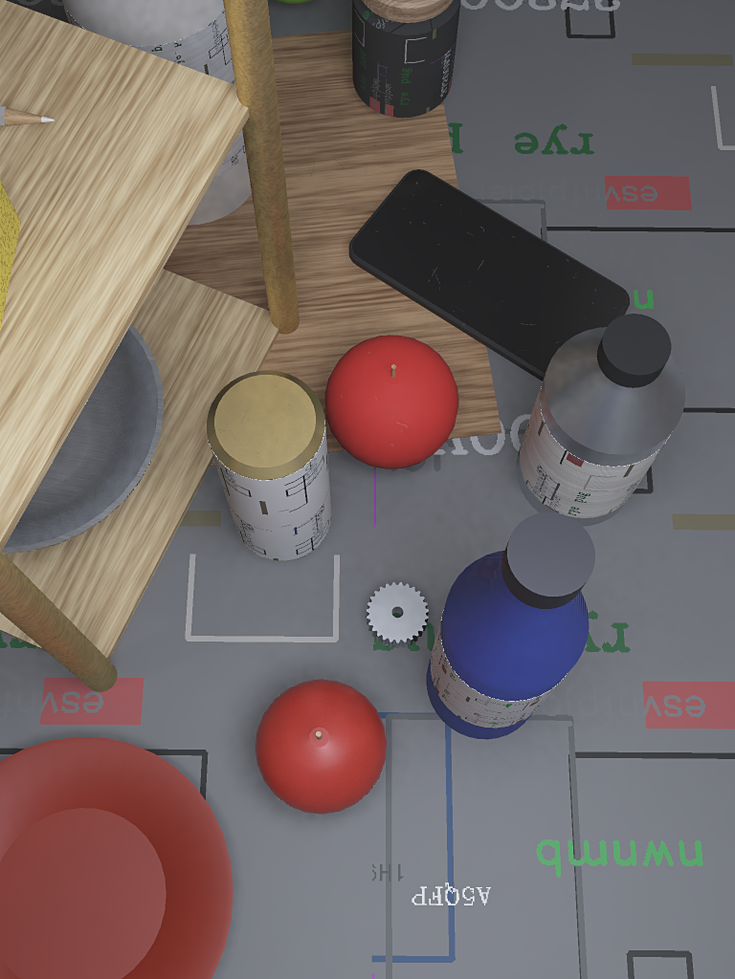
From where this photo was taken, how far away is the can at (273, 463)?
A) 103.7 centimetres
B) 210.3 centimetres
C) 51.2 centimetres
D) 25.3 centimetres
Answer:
C) 51.2 centimetres
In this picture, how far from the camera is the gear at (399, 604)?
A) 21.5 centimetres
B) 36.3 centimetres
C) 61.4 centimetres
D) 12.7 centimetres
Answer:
C) 61.4 centimetres
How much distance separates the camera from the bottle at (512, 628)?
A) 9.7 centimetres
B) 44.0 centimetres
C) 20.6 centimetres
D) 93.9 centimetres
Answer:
B) 44.0 centimetres
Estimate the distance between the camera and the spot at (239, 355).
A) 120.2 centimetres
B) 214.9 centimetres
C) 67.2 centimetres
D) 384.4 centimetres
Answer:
C) 67.2 centimetres
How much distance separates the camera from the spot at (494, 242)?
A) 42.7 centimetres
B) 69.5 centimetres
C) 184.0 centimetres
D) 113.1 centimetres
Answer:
B) 69.5 centimetres
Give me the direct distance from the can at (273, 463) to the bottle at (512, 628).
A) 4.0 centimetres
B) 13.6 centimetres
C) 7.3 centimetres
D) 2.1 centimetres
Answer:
B) 13.6 centimetres
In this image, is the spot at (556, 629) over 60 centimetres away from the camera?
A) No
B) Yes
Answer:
A) No
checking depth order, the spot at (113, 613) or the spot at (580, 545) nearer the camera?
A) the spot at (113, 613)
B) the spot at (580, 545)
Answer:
B) the spot at (580, 545)
